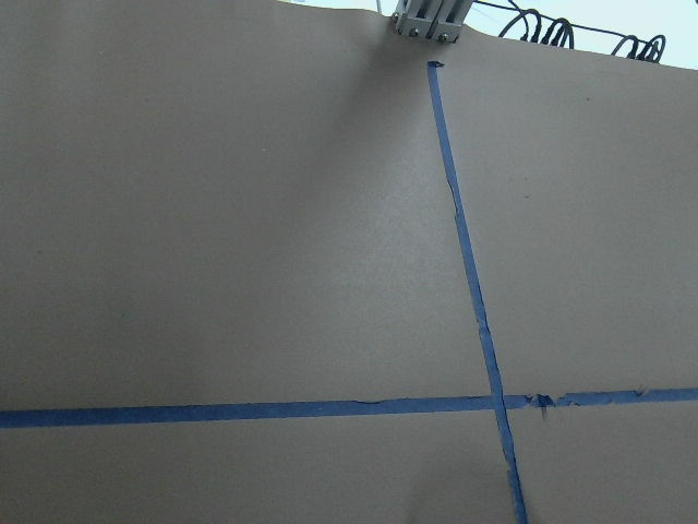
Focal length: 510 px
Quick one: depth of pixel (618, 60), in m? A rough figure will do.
0.61
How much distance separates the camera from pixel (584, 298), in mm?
439
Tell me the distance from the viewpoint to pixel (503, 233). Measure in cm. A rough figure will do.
45
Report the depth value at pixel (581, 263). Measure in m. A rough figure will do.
0.46
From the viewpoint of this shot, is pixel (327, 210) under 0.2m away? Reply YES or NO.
NO
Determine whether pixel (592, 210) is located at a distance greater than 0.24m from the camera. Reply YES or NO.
YES
